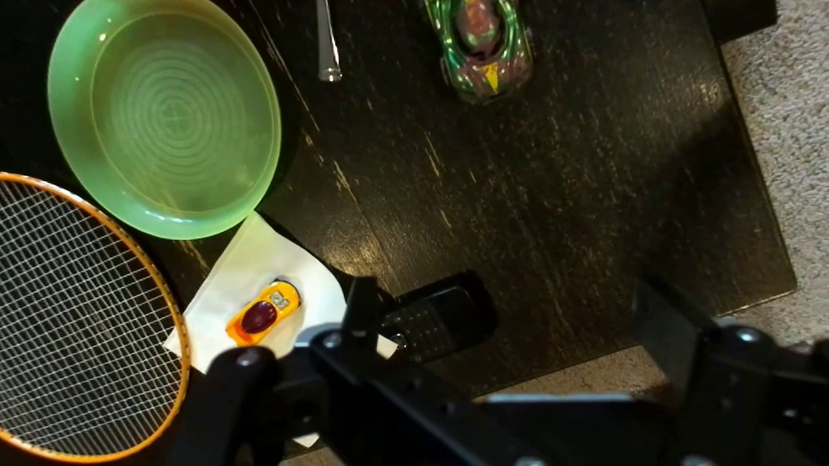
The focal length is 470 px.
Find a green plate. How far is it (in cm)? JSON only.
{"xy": [169, 120], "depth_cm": 37.4}
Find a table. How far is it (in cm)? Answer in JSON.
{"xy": [551, 194], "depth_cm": 34.6}
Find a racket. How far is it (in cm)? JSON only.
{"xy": [85, 317], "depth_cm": 44.4}
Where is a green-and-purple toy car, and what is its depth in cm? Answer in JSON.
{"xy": [480, 49], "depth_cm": 28.4}
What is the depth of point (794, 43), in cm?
63.2
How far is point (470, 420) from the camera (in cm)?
8.1
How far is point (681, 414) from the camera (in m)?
0.080
